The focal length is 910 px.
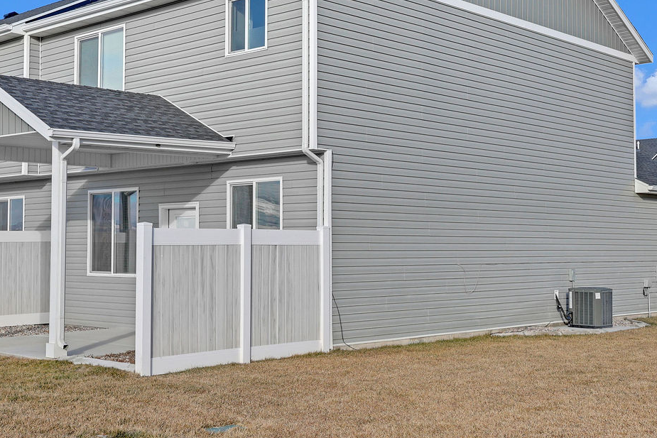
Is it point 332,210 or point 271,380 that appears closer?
point 271,380

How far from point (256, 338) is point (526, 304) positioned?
686 centimetres

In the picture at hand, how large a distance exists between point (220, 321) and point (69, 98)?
4.33 meters

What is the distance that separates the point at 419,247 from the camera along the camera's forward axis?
15.1 metres

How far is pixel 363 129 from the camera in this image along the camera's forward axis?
14163 millimetres

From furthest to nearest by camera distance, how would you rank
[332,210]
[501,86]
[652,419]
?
[501,86], [332,210], [652,419]

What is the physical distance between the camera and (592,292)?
17.3m

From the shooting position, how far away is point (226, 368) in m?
11.6

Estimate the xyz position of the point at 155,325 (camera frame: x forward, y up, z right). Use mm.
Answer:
(11106, -1284, -2088)

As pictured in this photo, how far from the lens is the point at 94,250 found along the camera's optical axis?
17037mm

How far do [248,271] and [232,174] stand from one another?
3.00 m

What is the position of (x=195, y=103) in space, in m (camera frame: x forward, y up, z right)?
(15.28, 1.94, -2.21)

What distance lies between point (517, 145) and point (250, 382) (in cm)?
868

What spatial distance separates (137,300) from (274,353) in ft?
7.61

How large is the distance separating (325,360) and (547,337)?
5.06 meters

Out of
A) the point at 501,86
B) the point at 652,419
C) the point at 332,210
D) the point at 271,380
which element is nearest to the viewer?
the point at 652,419

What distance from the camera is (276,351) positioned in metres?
12.6

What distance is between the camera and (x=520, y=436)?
757 centimetres

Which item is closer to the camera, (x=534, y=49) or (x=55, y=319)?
(x=55, y=319)

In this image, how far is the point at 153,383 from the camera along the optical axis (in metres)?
10.5

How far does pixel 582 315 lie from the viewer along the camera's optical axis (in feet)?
57.2

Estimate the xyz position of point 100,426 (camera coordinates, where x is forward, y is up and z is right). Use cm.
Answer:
(813, -183, -201)

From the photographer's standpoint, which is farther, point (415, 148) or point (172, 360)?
point (415, 148)
